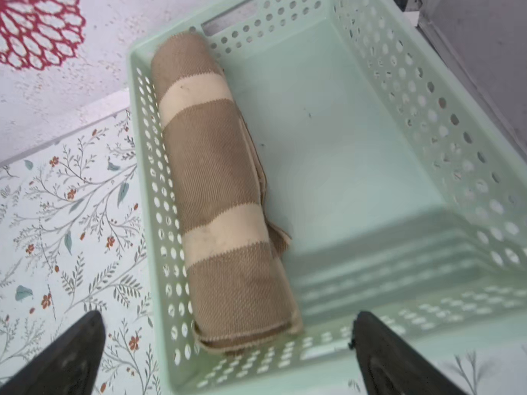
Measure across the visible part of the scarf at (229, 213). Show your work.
True size ≈ 29.2 cm
Edge pixels: (200, 35), (251, 346)
Apparent size = √((251 − 200)² + (346 − 35)²) = 315 px
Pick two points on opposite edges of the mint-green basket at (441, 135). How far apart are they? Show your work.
True size ≈ 25.9 cm
Edge pixels: (141, 206), (507, 139)
Apparent size = √((507 − 141)² + (206 − 139)²) = 372 px
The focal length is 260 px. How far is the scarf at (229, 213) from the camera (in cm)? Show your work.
Depth = focal length × true size / apparent size = 260 × 29.2 / 315 = 24.1 cm
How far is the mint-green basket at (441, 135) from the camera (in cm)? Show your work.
Depth = focal length × true size / apparent size = 260 × 25.9 / 372 = 18.1 cm
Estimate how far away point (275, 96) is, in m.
0.312
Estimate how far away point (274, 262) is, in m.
0.201
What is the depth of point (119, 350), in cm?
27.7
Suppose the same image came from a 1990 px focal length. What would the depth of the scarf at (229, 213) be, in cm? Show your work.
Depth = focal length × true size / apparent size = 1990 × 29.2 / 315 = 184.5 cm
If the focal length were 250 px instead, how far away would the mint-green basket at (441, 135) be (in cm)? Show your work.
Depth = focal length × true size / apparent size = 250 × 25.9 / 372 = 17.4 cm
